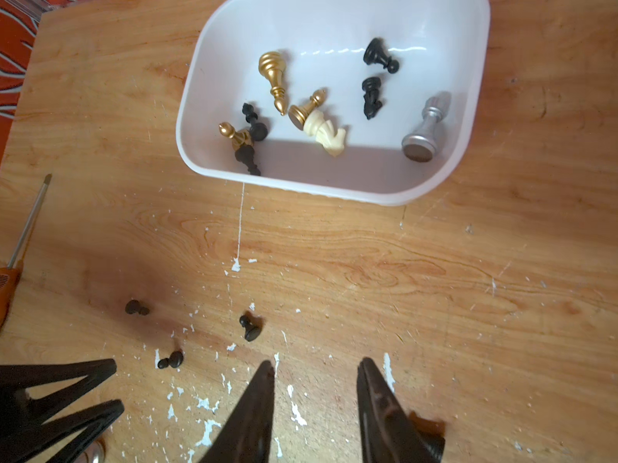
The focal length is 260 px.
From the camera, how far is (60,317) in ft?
1.252

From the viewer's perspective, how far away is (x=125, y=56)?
1.340 feet

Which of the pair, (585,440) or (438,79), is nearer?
(585,440)

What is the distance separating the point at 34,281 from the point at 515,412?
2.022 ft

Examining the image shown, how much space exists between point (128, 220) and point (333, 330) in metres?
0.305

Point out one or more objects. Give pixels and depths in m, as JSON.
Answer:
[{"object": "white box", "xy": [356, 28], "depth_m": 0.235}]

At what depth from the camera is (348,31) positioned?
23.9 cm

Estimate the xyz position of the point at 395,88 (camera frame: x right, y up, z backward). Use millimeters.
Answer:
(81, 125, -237)

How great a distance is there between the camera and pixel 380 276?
22.6cm

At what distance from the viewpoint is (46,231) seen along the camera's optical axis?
1.382 ft

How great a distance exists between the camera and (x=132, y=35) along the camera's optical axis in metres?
0.410

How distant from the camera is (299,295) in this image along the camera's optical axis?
252 mm

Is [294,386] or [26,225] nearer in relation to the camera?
[294,386]

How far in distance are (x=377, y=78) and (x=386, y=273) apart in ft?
0.539

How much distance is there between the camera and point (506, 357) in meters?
0.186

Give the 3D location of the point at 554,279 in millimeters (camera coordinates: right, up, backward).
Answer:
(176, -32, -181)

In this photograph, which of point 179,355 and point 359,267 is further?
point 179,355

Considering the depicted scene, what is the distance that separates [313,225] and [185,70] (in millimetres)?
280
